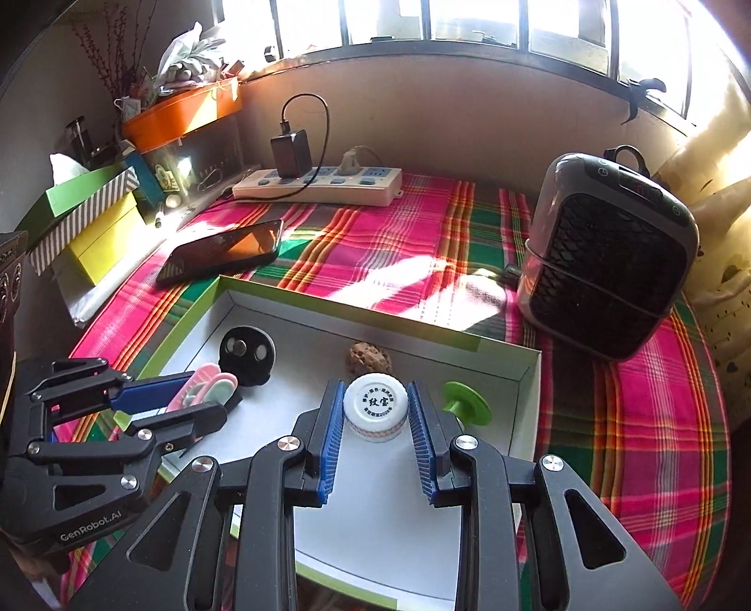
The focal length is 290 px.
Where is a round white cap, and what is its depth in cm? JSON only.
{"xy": [376, 402], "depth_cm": 11.3}
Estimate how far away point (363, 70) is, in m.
0.338
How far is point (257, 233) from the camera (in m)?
0.302
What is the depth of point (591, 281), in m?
0.141
